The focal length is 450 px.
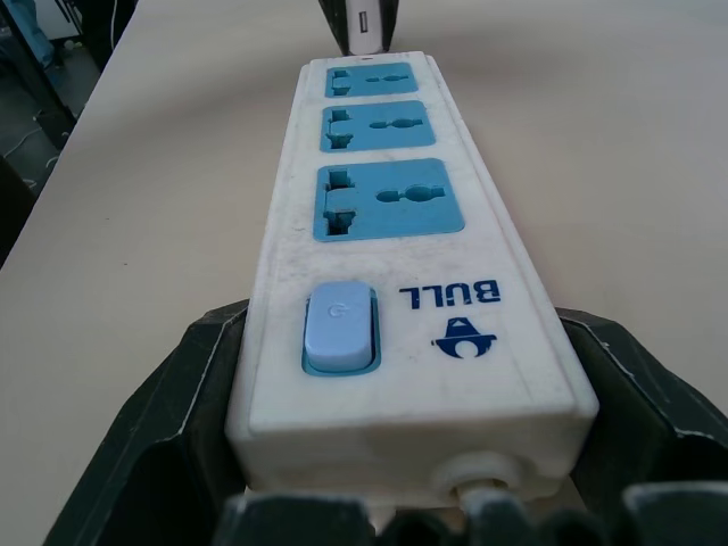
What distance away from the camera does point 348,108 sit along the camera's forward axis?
14.1cm

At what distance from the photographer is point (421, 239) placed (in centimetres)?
9.0

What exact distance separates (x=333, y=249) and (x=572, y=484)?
6.3 centimetres

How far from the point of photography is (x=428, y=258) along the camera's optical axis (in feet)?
0.28

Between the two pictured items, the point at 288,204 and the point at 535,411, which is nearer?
the point at 535,411

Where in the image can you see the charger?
(364, 24)

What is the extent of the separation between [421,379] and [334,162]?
0.228ft

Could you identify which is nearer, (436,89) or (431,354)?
(431,354)

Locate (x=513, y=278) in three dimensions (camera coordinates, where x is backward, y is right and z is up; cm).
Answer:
(-8.0, 2.8, -0.1)

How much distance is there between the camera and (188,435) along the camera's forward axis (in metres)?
0.06

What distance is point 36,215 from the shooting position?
0.19 meters

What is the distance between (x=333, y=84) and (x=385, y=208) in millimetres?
81

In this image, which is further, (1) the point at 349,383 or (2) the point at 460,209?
(2) the point at 460,209

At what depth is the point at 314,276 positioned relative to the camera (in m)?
0.08

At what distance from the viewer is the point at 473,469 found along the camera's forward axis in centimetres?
6.6

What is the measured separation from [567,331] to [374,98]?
0.333 feet

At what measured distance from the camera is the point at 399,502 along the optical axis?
0.07m

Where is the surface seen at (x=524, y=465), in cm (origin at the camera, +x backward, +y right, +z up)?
(-6.8, 2.6, -3.0)
